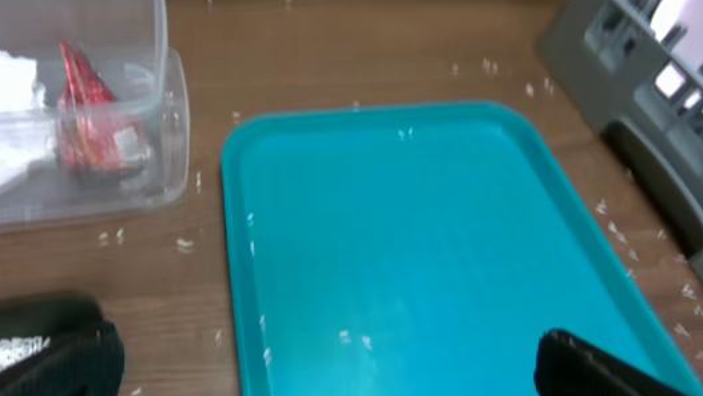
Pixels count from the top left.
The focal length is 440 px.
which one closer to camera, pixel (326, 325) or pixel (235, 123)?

pixel (326, 325)

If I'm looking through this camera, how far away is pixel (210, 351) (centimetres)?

28.4 cm

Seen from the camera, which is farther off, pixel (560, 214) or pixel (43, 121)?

pixel (560, 214)

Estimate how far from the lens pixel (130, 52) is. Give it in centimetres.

41.2 cm

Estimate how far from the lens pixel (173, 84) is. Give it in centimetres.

41.3 cm

